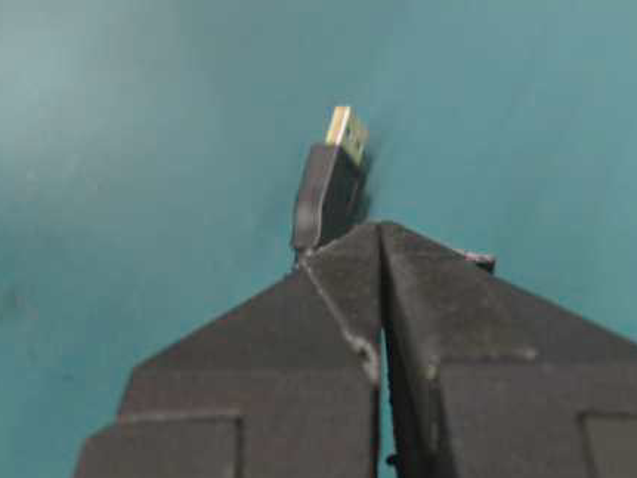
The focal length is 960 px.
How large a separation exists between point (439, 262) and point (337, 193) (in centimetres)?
13.1

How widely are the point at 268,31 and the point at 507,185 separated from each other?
84 mm

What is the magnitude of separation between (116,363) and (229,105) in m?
0.08

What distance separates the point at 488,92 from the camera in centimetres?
28.8

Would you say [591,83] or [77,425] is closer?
[77,425]

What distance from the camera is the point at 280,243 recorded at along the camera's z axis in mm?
252

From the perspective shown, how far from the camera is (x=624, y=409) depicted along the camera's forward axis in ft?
0.24

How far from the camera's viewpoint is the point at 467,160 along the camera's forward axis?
0.899ft

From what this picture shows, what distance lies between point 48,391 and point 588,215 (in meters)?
0.15

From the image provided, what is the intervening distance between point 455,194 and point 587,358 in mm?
188

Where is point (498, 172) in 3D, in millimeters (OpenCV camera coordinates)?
(52, -19, 274)

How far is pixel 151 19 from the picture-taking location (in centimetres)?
28.0

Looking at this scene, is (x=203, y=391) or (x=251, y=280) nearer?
(x=203, y=391)

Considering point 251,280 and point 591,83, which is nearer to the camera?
point 251,280

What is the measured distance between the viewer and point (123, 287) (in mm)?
239

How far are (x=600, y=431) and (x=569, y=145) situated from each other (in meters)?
0.22

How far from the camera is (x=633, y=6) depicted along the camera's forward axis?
0.32 m

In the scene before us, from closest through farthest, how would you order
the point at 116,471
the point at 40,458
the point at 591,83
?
the point at 116,471, the point at 40,458, the point at 591,83

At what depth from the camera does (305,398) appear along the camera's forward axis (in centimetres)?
7.5

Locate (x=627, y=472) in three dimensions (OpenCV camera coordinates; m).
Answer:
(0.022, 0.017, 0.068)

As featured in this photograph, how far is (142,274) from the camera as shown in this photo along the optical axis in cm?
24.2

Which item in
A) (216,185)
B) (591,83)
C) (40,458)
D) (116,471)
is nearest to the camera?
(116,471)

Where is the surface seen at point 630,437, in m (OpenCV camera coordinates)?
(0.023, 0.015, 0.071)
